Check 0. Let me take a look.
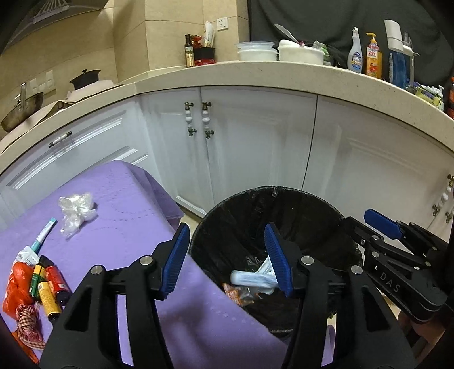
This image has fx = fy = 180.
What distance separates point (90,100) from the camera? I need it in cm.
About 48.2 cm
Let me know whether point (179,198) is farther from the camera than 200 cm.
No
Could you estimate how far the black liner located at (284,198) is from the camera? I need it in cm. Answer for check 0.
About 35.2 cm
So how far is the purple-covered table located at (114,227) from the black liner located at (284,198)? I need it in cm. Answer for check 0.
About 31.3 cm
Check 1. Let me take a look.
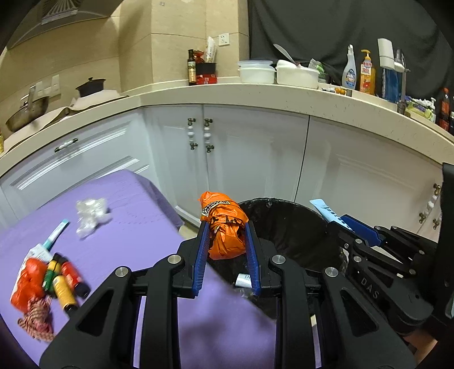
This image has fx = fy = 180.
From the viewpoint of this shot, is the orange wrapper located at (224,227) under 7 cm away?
No
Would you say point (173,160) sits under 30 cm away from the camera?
No
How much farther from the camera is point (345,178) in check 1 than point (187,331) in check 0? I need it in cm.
27.4 cm
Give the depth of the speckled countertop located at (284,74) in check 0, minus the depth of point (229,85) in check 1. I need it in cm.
-12.1 cm
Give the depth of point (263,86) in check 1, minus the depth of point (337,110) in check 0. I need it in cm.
7.3 cm
